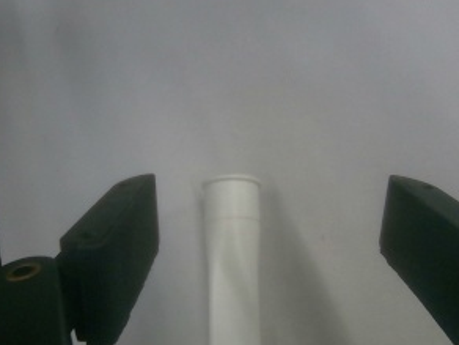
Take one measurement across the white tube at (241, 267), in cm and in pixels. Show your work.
Real size ≈ 2.0 cm
Endpoints: (208, 268), (259, 267)
Apparent size = √((259 − 208)² + (268 − 267)²) = 51 px
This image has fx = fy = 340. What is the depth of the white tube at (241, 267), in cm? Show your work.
Distance = focal length × real size / apparent size = 340 × 2.0 / 51 = 13.3 cm
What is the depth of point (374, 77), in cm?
19.1
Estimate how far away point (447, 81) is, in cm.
18.8
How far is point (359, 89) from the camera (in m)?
0.189
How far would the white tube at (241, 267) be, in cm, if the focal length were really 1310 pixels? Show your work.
Distance = focal length × real size / apparent size = 1310 × 2.0 / 51 = 51.4 cm
